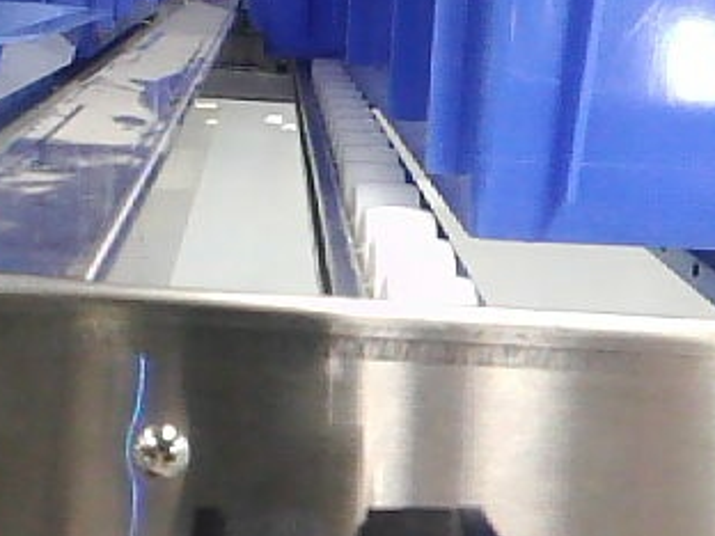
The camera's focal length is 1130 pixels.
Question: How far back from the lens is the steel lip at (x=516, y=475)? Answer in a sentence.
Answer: The distance between the lens and the steel lip at (x=516, y=475) is 19 centimeters.

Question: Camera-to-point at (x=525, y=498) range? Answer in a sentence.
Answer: The camera sees the point at (x=525, y=498) at a depth of 19 centimeters.

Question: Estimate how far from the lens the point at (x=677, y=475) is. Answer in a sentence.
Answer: In this image, the depth of the point at (x=677, y=475) is roughly 20 centimeters.

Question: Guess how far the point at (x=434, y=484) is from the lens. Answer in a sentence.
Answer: The range from the camera to the point at (x=434, y=484) is 19 centimeters.

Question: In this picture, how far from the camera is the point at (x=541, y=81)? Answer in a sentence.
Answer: The camera sees the point at (x=541, y=81) at a depth of 30 centimeters.

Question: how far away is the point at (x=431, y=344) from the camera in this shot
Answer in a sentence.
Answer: The estimated depth of the point at (x=431, y=344) from the camera is 20 centimeters.

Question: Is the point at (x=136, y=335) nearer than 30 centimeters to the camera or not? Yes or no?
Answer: yes

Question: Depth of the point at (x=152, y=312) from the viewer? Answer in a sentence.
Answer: As far as I can tell, the point at (x=152, y=312) is 19 centimeters from the camera.

